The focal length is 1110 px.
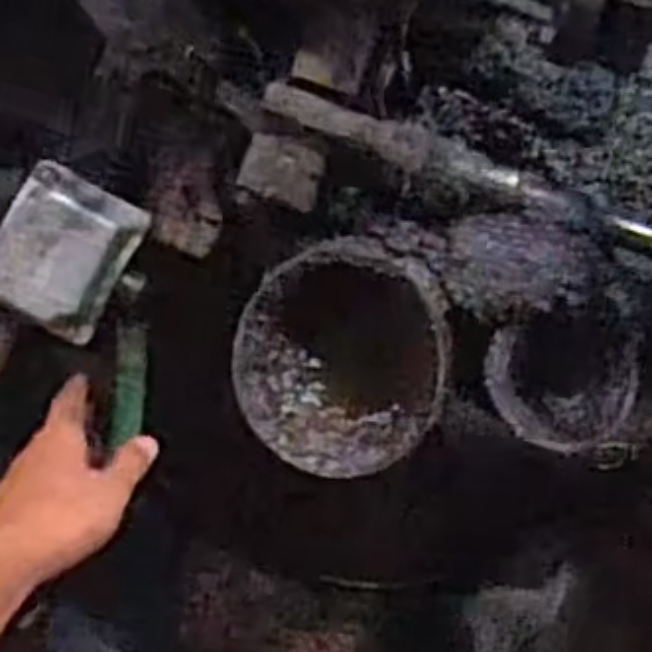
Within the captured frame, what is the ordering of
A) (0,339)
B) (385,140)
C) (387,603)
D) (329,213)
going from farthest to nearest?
(387,603), (0,339), (329,213), (385,140)

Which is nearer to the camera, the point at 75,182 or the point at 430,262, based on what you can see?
the point at 430,262

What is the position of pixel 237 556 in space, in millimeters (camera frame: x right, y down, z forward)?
(-102, 268, 1299)

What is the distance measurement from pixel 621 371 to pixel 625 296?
4.7cm

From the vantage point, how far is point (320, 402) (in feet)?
2.059

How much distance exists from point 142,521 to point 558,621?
0.489 metres

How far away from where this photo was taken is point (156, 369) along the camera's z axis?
128.8cm

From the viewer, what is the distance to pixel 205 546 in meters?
1.301

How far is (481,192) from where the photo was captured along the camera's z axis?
1.834 feet

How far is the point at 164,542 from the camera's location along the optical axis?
1301mm

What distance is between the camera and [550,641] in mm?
1234

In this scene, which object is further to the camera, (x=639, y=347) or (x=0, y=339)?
(x=0, y=339)

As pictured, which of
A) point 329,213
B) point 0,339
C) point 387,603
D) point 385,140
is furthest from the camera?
point 387,603

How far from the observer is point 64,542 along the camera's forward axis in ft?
1.754

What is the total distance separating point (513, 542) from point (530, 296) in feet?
2.344

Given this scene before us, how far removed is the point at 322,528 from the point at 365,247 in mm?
760

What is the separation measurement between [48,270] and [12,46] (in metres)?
0.487

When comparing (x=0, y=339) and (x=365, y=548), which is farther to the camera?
(x=365, y=548)

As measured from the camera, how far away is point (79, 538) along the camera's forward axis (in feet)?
1.784

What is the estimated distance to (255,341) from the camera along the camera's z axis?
611mm

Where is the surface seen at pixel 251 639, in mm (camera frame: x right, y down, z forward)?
(-86, 363, 1292)

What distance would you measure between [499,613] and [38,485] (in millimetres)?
772

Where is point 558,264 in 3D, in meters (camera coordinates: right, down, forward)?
(0.118, -0.031, 0.556)
